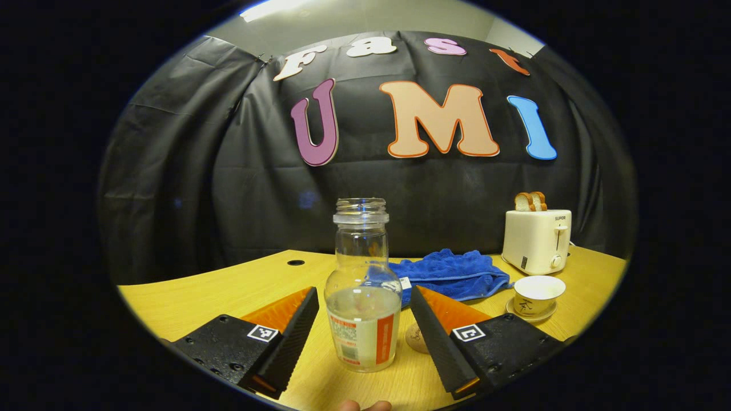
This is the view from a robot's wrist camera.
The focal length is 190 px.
measured depth of the spot at (220,181): 63 cm
farther one between the spot at (486,321) and the spot at (369,267): the spot at (369,267)
the spot at (251,137) depth estimate: 64 cm
distance from camera to the spot at (462,291): 26 cm
camera depth of the spot at (452,258): 37 cm
the spot at (442,101) camera range: 45 cm
